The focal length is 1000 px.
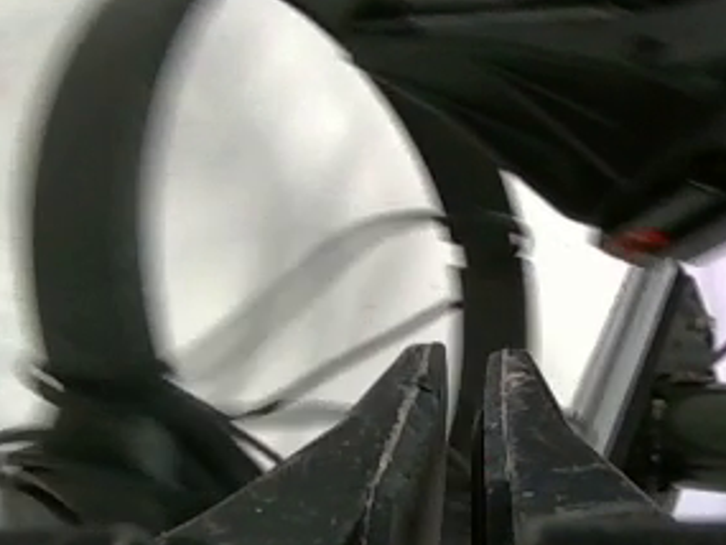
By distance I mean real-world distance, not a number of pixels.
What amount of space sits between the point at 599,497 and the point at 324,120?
27.8 cm

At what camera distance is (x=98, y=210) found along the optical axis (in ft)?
0.565

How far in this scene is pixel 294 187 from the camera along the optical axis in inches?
13.41

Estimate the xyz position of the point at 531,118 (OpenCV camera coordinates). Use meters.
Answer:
(0.043, -0.039, 0.250)

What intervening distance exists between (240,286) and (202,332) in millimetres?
20

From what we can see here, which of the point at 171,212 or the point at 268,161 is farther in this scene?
the point at 268,161

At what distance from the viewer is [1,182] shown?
260 millimetres

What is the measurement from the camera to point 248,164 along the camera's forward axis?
32.5 centimetres

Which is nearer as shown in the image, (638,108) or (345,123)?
(638,108)

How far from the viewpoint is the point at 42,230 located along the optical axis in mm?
176

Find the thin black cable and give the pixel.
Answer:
(477, 538)

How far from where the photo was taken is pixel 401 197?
0.388 metres

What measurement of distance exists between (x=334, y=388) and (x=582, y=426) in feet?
0.669

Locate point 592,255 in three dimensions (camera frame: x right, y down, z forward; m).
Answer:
(0.120, -0.009, 0.516)

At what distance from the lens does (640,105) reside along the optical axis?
22.5 centimetres

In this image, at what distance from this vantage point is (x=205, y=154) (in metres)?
0.311

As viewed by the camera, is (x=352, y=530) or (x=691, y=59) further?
(x=691, y=59)

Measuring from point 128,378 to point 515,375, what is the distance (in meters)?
0.075
